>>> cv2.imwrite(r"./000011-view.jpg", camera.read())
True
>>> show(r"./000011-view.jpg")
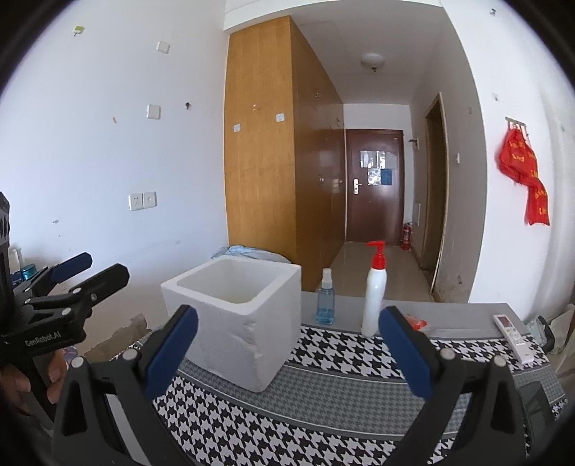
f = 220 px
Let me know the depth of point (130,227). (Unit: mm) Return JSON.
{"estimate_mm": 930}
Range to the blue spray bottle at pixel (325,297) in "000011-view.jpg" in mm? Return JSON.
{"estimate_mm": 448}
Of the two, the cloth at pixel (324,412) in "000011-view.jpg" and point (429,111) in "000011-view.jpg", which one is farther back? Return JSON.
{"estimate": "point (429,111) in \"000011-view.jpg\""}
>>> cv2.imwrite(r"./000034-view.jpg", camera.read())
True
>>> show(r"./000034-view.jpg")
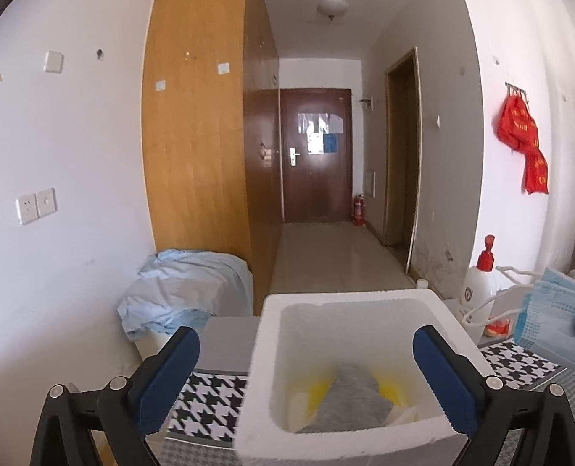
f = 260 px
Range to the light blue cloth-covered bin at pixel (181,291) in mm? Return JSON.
{"estimate_mm": 1033}
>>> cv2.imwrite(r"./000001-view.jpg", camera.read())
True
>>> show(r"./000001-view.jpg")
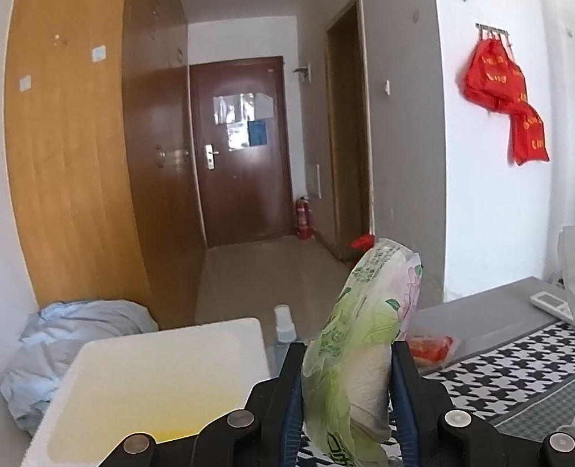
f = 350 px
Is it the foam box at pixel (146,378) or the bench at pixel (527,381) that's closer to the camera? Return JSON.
{"estimate": "foam box"}
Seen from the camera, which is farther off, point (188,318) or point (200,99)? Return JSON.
{"estimate": "point (200,99)"}
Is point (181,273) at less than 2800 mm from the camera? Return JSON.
{"estimate": true}
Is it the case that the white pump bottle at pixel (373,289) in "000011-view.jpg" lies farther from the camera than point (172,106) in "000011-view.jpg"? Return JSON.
{"estimate": false}
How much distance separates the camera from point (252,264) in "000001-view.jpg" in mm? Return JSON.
{"estimate_mm": 3208}
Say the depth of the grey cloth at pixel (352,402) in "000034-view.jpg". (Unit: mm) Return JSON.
{"estimate_mm": 197}
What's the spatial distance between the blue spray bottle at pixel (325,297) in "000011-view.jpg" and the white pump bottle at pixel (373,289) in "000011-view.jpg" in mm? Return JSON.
{"estimate_mm": 109}
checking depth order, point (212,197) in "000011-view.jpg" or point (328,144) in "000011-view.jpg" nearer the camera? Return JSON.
{"estimate": "point (212,197) in \"000011-view.jpg\""}
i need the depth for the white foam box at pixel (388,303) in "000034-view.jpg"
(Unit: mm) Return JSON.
{"estimate_mm": 234}
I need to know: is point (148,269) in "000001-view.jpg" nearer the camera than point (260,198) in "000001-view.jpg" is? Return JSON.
{"estimate": true}
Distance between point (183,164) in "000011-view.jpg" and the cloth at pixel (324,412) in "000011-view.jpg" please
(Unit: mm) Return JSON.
{"estimate_mm": 1414}
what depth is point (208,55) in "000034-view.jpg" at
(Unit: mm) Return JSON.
{"estimate_mm": 1051}
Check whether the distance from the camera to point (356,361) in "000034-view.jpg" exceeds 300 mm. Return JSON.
{"estimate": false}
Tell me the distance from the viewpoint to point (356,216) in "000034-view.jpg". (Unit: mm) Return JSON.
{"estimate_mm": 3595}
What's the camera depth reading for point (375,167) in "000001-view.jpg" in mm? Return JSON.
{"estimate_mm": 2023}
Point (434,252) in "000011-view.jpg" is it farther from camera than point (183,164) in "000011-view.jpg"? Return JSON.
{"estimate": true}
